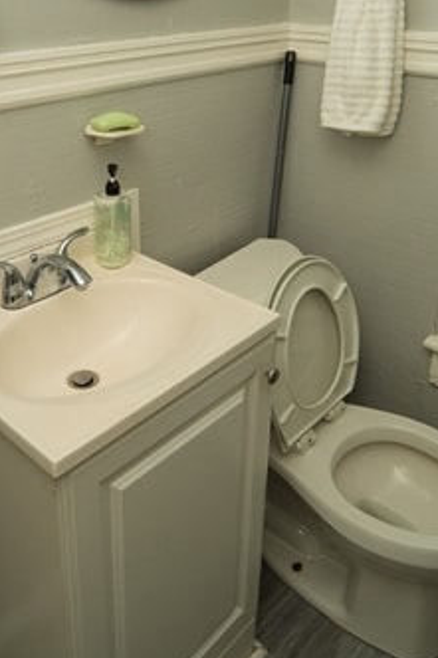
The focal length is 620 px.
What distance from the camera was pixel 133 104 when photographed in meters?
1.26

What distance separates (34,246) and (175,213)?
16.7 inches

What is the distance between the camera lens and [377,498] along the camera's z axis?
5.42 ft

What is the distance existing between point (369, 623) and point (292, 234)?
94 centimetres

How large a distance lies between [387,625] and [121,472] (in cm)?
91

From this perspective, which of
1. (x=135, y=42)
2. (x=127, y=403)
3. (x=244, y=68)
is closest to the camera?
(x=127, y=403)

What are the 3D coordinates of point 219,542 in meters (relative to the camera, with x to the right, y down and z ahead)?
(-0.01, 0.37, 1.29)

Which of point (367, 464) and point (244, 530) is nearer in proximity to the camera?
point (244, 530)

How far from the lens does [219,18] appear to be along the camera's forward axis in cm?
136

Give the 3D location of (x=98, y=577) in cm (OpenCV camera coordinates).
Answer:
(-18, 34, 101)

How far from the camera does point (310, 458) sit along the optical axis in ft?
5.06

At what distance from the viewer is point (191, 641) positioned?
134cm

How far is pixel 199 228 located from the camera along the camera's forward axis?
1603mm

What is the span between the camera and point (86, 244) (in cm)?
130

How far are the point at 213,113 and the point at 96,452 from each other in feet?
3.04

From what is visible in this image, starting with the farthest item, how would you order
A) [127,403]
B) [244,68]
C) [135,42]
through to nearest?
[244,68], [135,42], [127,403]

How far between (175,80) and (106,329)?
585 millimetres

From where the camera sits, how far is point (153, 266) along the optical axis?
1.28 metres

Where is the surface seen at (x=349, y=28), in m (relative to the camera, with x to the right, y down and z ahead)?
(0.32, -0.72, 1.39)

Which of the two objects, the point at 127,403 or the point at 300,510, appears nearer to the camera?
the point at 127,403

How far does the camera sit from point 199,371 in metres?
1.00

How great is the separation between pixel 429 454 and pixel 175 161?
3.06 ft

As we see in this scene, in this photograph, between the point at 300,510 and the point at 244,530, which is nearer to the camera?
the point at 244,530
